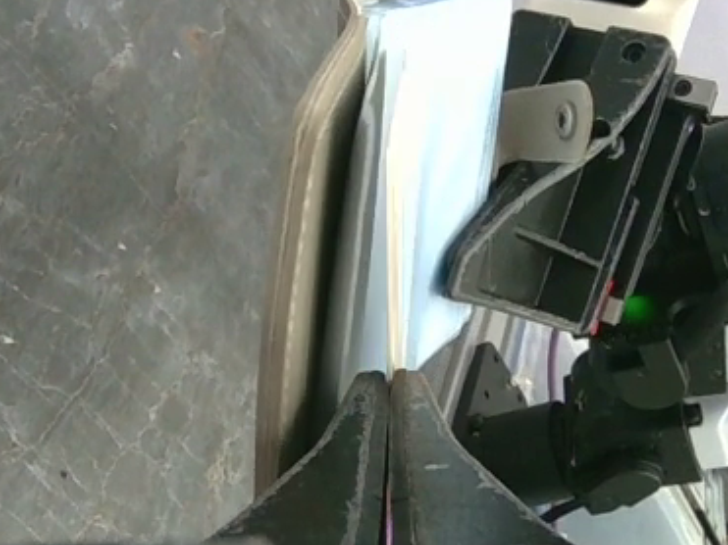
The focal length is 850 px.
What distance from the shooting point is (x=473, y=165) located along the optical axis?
0.217m

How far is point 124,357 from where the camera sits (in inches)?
13.42

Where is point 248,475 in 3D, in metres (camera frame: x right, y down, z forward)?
(-0.051, 0.090, 0.377)

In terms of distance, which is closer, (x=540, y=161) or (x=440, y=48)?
(x=440, y=48)

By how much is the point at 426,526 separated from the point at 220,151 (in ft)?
1.229

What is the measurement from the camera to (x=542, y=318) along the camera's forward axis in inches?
10.45

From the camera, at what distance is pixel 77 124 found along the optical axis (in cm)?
35.9

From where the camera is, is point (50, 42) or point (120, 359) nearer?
point (120, 359)

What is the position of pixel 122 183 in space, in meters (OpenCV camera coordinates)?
(-0.104, -0.038, 0.370)

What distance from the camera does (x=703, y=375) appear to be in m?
0.396

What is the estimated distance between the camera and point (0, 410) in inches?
11.37

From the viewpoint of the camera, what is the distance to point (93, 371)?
325 mm

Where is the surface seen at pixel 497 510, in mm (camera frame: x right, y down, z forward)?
(13, 24, 84)

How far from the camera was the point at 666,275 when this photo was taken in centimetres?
37.7

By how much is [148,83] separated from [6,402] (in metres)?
0.176

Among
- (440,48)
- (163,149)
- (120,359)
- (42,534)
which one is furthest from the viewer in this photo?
(163,149)

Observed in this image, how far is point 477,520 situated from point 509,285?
0.572ft

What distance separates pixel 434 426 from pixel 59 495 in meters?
0.225

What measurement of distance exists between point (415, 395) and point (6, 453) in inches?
8.17

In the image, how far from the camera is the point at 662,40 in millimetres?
270

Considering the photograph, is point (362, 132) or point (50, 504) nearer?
point (362, 132)

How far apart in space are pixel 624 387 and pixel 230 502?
0.190 m

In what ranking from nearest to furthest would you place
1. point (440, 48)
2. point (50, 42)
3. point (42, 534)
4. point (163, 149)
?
point (440, 48), point (42, 534), point (50, 42), point (163, 149)
